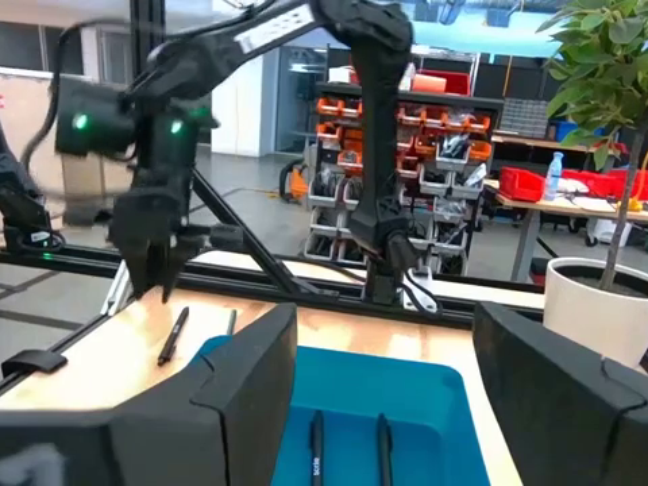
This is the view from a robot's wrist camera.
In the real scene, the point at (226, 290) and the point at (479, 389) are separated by 39 cm, point to point.
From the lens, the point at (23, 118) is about 298 cm away.
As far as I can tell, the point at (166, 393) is 6 cm from the camera.
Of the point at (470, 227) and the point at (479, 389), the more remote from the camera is the point at (470, 227).
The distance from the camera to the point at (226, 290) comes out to 68 cm.
